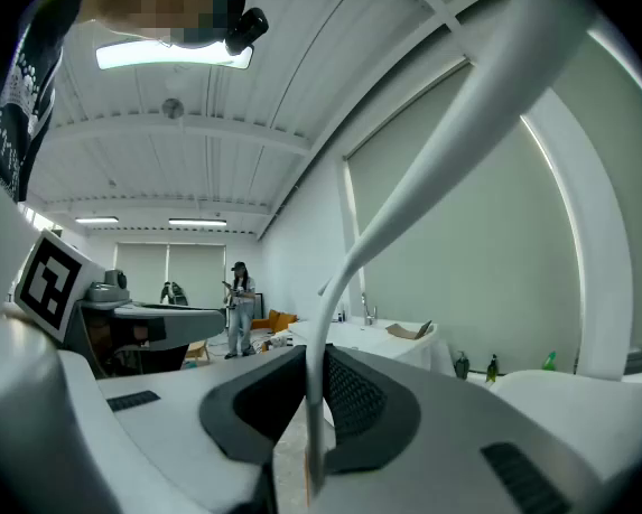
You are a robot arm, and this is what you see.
Looking at the spot at 268,307 and the spot at 184,142, what sits nearer the lens is the spot at 184,142.
Measured from the camera, the closer of the spot at 253,240 and the spot at 261,157 is the spot at 261,157.
The 3D distance between the spot at 447,221 and the spot at 184,142 comes to 2.8 m.
